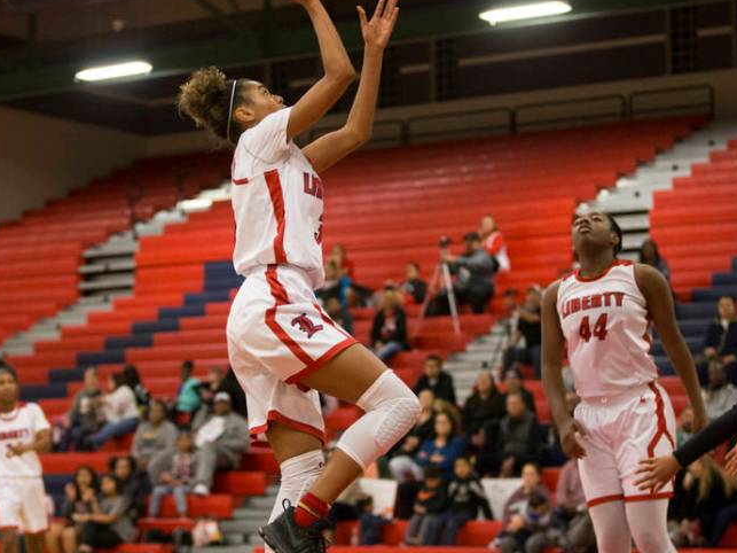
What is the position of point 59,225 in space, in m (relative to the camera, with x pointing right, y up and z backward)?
(-5.29, 0.87, -24.78)

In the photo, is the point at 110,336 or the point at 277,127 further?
the point at 110,336

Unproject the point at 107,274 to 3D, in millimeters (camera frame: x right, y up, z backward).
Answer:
(-4226, 28, -23461)

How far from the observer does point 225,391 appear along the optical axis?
16.0 metres

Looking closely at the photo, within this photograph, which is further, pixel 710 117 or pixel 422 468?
pixel 710 117

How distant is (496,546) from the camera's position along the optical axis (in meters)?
13.0

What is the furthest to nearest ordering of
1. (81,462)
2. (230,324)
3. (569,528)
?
(81,462)
(569,528)
(230,324)

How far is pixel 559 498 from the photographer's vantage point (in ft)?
42.0

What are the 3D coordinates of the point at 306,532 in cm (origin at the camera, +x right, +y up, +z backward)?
(-21, -88, -499)

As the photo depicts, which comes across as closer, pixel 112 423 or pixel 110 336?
pixel 112 423

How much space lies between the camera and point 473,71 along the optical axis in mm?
24812

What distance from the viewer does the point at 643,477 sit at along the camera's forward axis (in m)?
5.48

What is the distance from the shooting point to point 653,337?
53.7 feet

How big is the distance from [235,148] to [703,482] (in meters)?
7.91

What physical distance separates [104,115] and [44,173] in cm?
189

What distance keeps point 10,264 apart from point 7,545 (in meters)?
13.2

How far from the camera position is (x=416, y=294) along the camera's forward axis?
17.8 m

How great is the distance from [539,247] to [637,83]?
570 centimetres

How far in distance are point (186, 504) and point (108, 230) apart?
960 centimetres

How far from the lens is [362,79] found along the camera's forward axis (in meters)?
5.46

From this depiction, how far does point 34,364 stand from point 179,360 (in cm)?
251

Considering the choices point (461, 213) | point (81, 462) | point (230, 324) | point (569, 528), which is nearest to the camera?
point (230, 324)

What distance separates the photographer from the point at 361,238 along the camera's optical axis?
67.3ft
